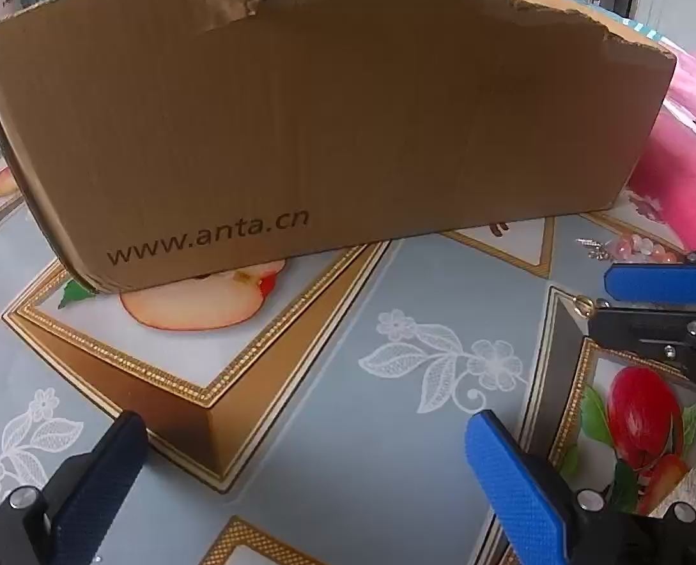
deeper of pixel (336, 250) and pixel (317, 497): pixel (336, 250)
deeper of pixel (209, 359) and pixel (319, 26): pixel (209, 359)
deeper of pixel (542, 236) and pixel (332, 301): pixel (542, 236)
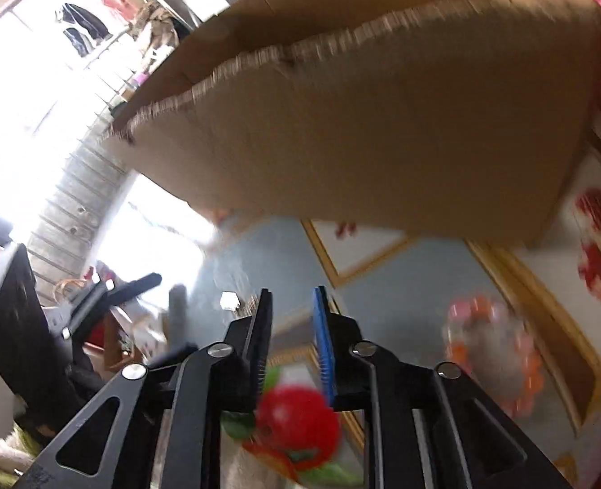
deeper of pixel (401, 143) and pixel (158, 246): pixel (158, 246)
deeper of pixel (497, 314) and pixel (197, 193): pixel (197, 193)
deeper of pixel (112, 189) and pixel (438, 277): pixel (112, 189)
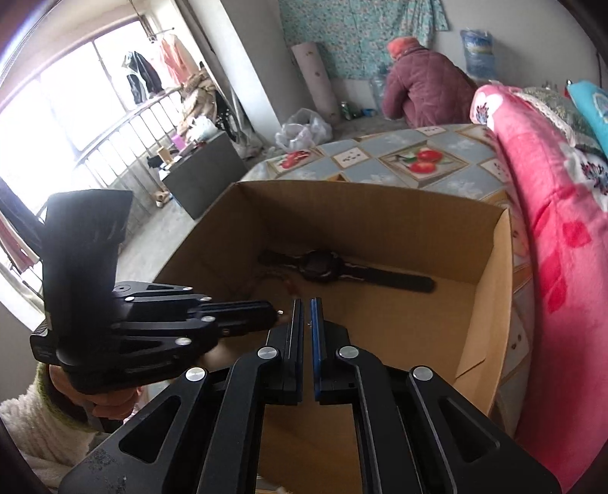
deeper of pixel (247, 322) and pixel (126, 257): pixel (126, 257)
deeper of pixel (204, 205) and pixel (215, 407): pixel (204, 205)
deeper of pixel (366, 54) and pixel (430, 316): pixel (366, 54)
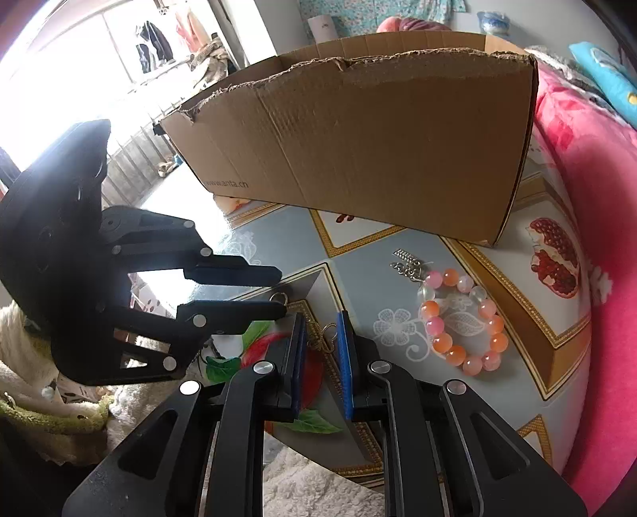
deeper of pixel (320, 157) and pixel (409, 340): pixel (320, 157)
deeper of pixel (350, 199) and pixel (153, 263): pixel (350, 199)
deeper of pixel (333, 70) and pixel (117, 261): pixel (117, 261)
